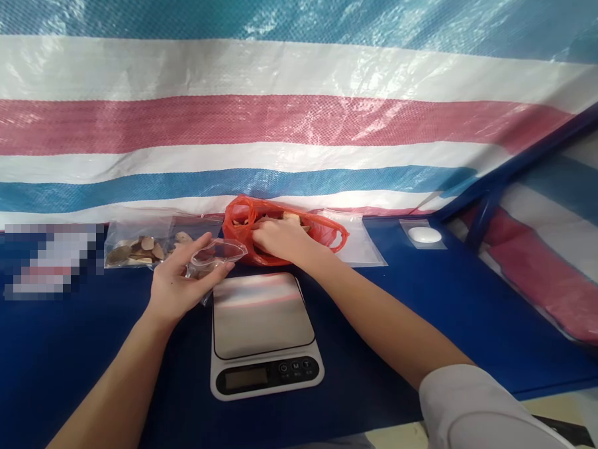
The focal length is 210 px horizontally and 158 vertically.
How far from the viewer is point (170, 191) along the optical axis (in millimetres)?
345

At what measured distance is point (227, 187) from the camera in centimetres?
37.2

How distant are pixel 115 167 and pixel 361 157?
0.364m

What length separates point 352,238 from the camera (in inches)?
18.30

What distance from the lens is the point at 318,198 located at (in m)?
0.447

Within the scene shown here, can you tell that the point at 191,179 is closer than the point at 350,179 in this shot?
Yes

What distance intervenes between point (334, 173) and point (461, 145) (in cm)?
23.0

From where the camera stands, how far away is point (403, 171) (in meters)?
0.443

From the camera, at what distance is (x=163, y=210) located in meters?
0.378

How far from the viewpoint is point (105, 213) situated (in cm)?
33.4

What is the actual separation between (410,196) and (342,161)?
24.1 cm

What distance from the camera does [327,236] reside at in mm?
415

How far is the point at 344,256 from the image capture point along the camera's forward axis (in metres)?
0.428

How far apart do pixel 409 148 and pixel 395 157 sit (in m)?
0.027

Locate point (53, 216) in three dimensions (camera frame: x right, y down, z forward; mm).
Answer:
(-419, -18, 305)

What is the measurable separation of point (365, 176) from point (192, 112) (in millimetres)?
314

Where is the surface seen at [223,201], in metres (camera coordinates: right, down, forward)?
(-0.150, -0.060, 0.399)

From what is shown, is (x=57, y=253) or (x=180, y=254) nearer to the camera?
(x=180, y=254)

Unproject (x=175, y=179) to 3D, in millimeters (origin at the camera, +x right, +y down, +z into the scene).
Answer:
(-202, -98, 320)

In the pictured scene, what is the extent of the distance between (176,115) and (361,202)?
1.339 ft
